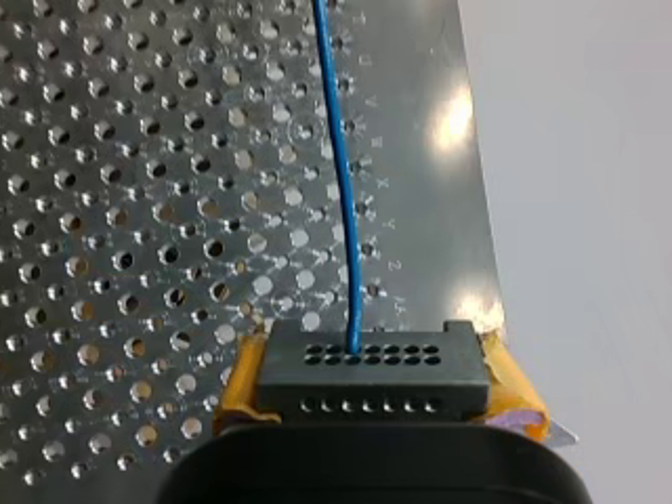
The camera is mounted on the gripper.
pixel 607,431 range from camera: 319 millimetres.
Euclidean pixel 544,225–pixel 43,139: 243 millimetres.
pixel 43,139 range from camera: 291 millimetres.
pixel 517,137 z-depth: 320 millimetres.
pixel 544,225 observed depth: 320 millimetres.
